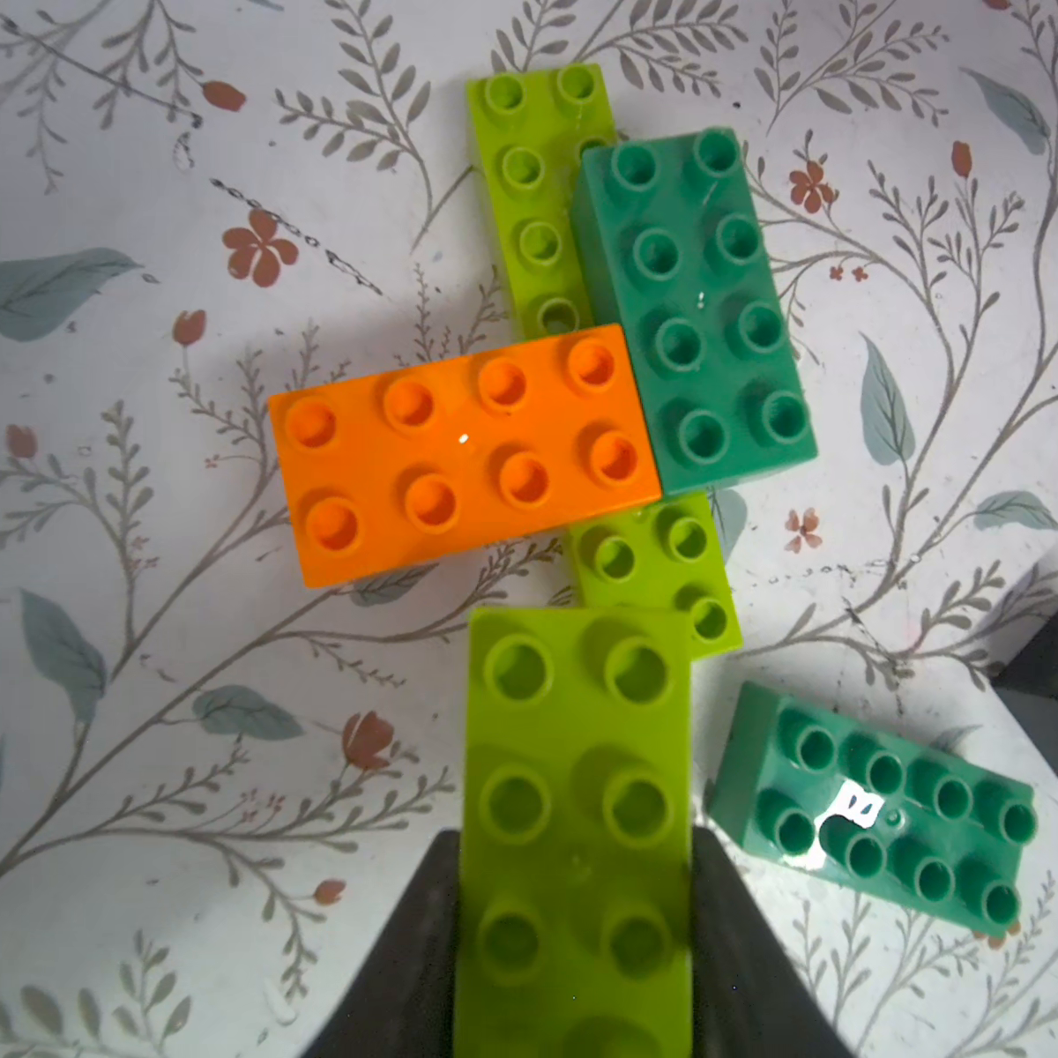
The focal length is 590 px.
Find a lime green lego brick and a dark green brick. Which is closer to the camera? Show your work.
Lime green lego brick: at (573, 733), depth ≈ 7.8 cm
Dark green brick: at (692, 313), depth ≈ 12.1 cm
Depths: 7.8 < 12.1
Closer to the camera: lime green lego brick
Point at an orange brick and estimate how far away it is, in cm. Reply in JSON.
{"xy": [465, 450], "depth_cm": 11.0}
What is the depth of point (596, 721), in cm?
7.8
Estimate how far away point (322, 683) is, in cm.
13.1
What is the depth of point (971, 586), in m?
0.153
